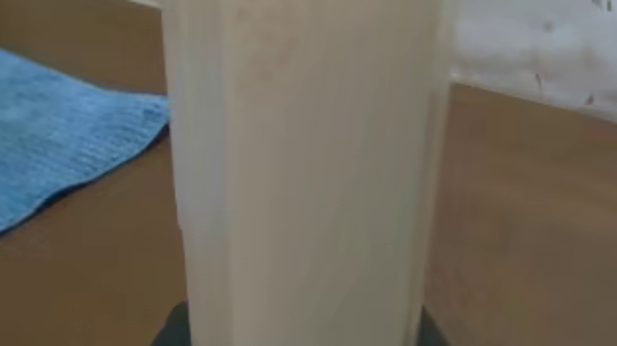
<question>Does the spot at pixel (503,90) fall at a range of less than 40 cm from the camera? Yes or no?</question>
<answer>No.</answer>
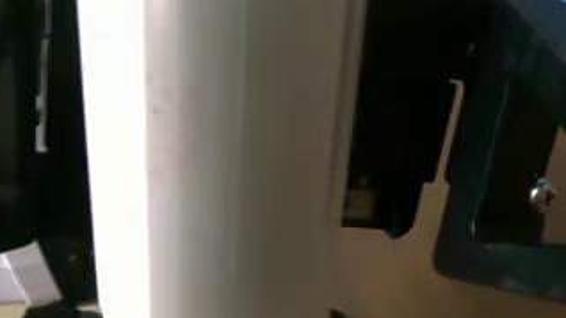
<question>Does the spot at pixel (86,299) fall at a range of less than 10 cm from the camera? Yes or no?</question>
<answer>No.</answer>
